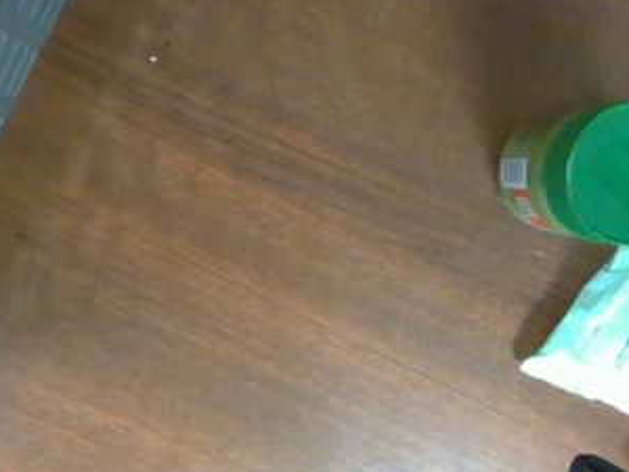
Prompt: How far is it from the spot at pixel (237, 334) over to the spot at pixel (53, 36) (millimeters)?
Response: Approx. 197 millimetres.

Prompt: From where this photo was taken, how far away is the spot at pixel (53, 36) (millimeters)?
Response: Approx. 363 millimetres.

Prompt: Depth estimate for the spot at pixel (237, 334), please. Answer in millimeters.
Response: Approx. 394 millimetres.

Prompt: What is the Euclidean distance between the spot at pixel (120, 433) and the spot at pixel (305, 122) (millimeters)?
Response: Approx. 211 millimetres.

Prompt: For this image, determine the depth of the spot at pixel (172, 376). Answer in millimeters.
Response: Approx. 392 millimetres.

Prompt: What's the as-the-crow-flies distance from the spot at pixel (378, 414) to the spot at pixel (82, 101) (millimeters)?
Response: Approx. 249 millimetres.

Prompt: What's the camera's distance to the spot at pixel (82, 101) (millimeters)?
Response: Approx. 369 millimetres.

